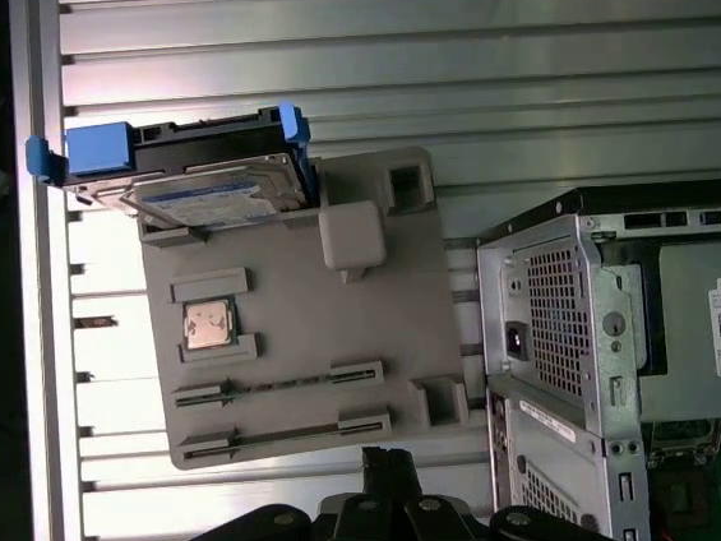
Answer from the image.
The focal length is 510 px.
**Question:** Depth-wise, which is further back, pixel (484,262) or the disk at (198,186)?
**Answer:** pixel (484,262)

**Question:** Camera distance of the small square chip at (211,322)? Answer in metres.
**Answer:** 0.354 metres

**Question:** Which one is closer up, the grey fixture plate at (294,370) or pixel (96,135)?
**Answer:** pixel (96,135)

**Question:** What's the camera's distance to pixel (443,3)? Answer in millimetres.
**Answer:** 387 millimetres

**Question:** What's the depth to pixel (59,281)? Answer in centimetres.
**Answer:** 36.8 centimetres

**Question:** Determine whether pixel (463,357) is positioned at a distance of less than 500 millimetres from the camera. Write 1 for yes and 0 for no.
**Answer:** 1

